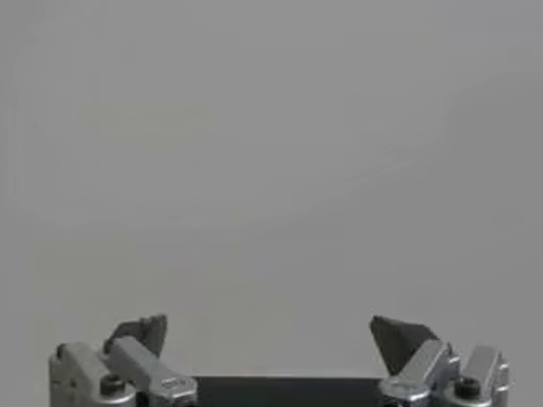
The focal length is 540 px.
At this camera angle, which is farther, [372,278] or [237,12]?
[237,12]

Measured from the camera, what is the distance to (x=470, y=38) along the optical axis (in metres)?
0.530

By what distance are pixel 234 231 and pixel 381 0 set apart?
0.949ft

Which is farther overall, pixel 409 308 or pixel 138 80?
pixel 138 80

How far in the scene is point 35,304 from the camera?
665 mm

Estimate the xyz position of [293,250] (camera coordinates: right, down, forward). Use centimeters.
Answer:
(2.1, 4.7, 53.0)

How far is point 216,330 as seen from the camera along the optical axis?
0.546m

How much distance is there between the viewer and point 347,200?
1.712ft

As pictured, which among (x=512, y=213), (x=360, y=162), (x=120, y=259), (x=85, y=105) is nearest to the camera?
(x=512, y=213)

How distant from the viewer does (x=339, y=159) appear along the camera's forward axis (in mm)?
535

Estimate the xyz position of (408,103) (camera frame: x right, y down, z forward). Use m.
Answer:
(0.131, -0.096, 0.522)

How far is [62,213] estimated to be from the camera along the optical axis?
2.208 ft

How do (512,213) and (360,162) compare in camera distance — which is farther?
(360,162)

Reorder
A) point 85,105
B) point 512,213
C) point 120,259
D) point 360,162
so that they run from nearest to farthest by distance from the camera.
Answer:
point 512,213 → point 360,162 → point 120,259 → point 85,105

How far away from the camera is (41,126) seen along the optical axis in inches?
28.39

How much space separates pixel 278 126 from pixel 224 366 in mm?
254

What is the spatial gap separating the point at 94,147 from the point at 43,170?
0.301 ft

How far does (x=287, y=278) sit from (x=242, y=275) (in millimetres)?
49

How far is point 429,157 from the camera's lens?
504mm

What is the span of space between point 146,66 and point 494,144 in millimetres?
414

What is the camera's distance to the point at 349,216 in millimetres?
517

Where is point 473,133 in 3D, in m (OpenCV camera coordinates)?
(0.184, -0.064, 0.497)
